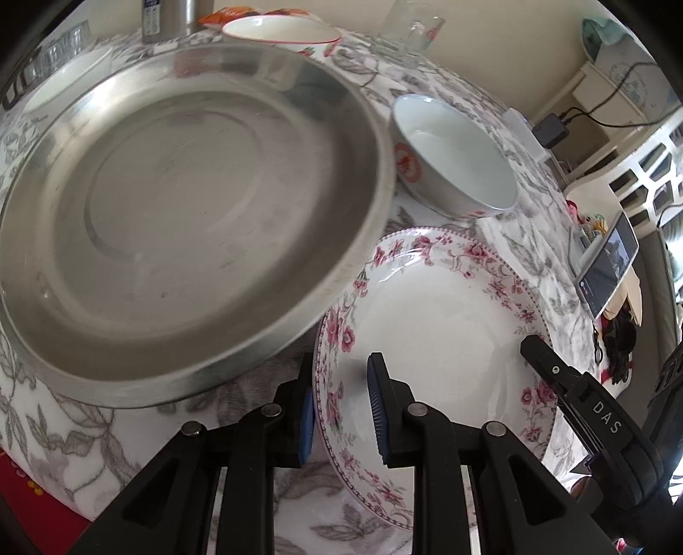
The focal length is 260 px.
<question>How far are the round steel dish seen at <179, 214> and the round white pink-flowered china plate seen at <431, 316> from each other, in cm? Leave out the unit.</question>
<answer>15.3</answer>
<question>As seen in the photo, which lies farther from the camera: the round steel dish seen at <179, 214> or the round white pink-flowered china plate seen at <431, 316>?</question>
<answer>round white pink-flowered china plate</answer>
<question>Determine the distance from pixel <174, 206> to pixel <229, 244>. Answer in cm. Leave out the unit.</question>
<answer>3.9</answer>
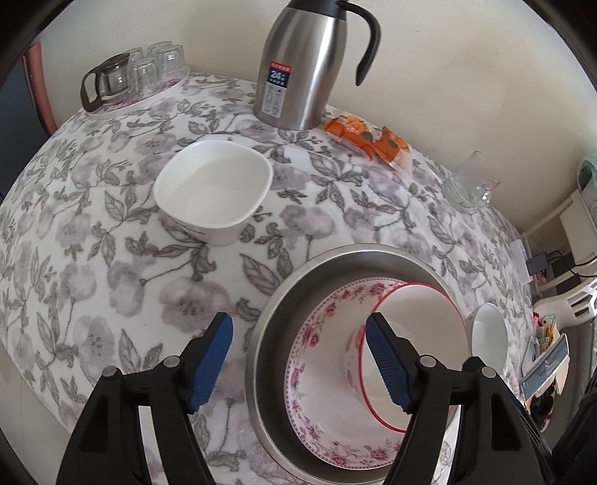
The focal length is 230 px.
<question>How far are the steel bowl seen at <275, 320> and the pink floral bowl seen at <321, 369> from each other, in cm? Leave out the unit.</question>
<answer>6.4</answer>
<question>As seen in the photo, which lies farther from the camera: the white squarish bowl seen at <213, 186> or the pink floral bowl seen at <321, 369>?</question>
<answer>white squarish bowl</answer>
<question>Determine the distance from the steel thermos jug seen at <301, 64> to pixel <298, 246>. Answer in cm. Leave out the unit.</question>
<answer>26.3</answer>
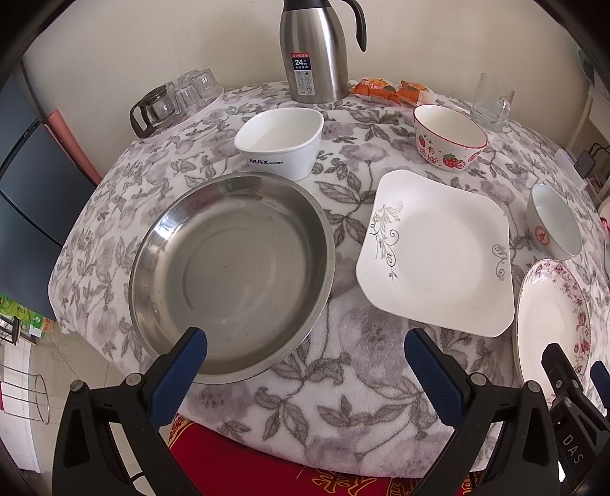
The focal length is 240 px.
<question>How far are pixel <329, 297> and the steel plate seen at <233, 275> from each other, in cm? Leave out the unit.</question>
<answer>10.5</answer>
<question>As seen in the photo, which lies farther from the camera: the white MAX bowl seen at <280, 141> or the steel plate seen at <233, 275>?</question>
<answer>white MAX bowl</answer>
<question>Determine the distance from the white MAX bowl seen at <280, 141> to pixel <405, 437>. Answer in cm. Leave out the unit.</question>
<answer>40.4</answer>
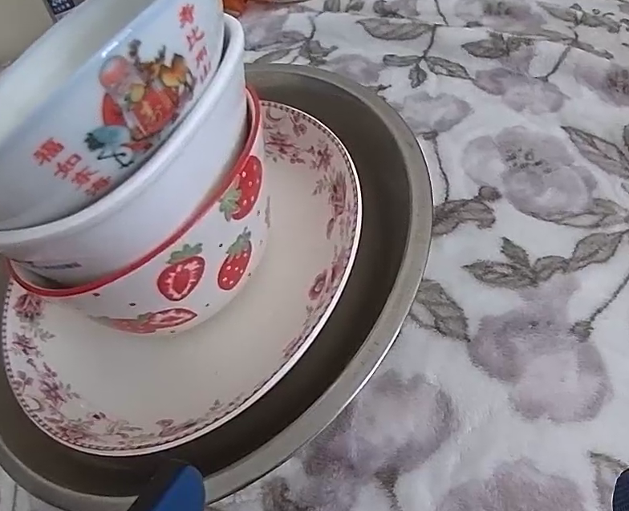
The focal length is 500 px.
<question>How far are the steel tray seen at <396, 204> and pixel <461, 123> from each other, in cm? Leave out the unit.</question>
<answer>13.2</answer>
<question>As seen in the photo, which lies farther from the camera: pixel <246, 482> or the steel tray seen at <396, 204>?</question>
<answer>steel tray seen at <396, 204></answer>
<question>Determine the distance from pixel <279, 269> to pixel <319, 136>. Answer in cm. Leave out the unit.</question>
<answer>6.2</answer>
